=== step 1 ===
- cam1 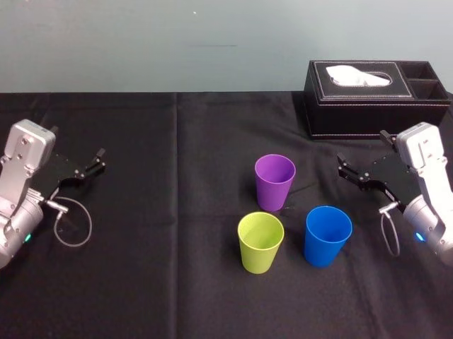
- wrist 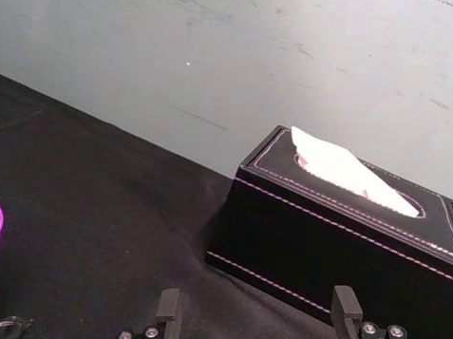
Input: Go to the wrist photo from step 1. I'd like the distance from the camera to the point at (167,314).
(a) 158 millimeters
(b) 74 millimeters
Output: (a)
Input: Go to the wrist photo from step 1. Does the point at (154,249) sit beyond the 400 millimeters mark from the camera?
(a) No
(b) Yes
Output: (a)
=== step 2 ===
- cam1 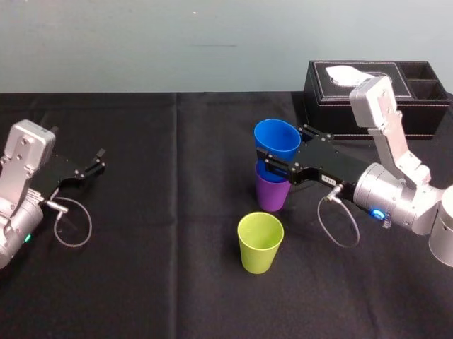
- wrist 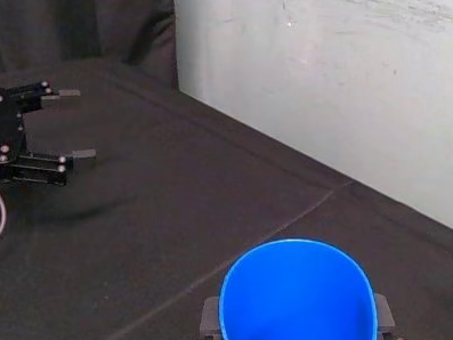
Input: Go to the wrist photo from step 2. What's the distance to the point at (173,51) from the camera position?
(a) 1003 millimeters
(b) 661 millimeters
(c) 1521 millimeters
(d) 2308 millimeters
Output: (a)
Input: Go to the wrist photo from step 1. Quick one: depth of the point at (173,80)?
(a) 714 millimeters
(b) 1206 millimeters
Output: (a)
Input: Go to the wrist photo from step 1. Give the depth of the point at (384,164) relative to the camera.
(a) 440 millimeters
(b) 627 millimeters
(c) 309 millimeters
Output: (b)
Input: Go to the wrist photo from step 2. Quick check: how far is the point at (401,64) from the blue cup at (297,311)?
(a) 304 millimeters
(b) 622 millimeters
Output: (b)
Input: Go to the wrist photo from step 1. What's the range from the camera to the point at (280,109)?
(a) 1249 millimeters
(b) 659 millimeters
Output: (b)
